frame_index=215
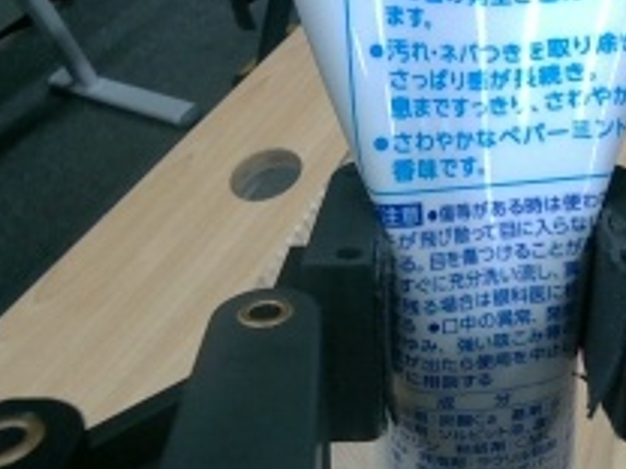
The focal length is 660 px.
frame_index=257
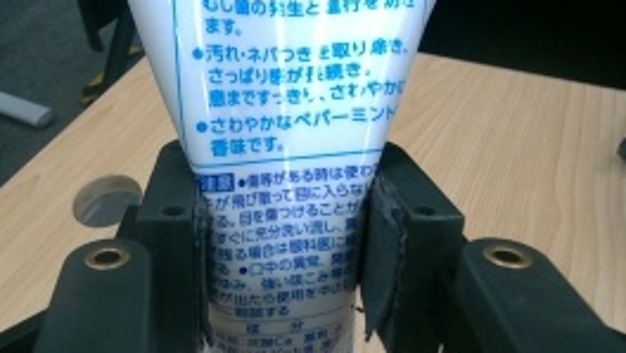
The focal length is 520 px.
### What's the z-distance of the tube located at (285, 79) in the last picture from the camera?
8.4 centimeters

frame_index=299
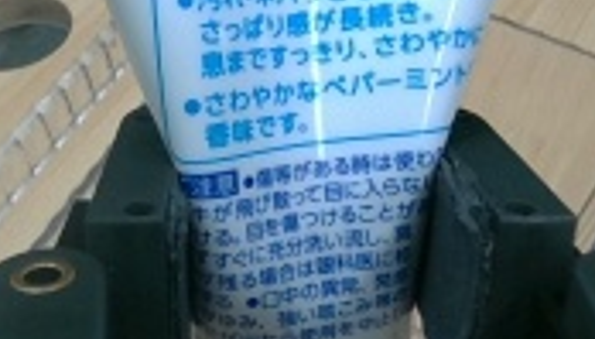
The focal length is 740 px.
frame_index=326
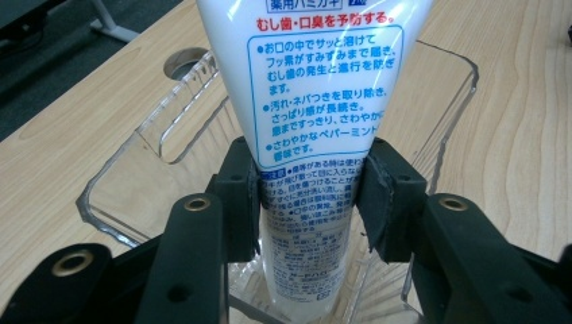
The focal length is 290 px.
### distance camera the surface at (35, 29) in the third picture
30.3 centimeters

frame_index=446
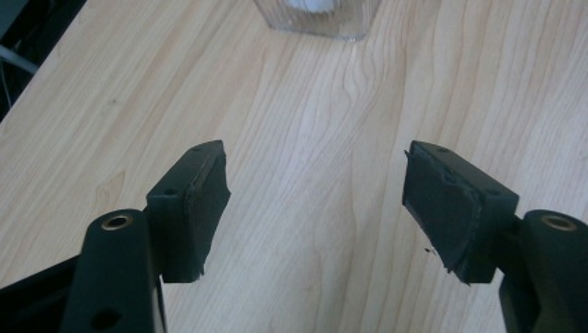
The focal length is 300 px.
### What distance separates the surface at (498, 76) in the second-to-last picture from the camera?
24.7 centimeters

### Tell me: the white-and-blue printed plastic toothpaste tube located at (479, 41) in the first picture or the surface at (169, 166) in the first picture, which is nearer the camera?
the white-and-blue printed plastic toothpaste tube located at (479, 41) in the first picture

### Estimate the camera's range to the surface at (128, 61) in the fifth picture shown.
27.3 centimeters

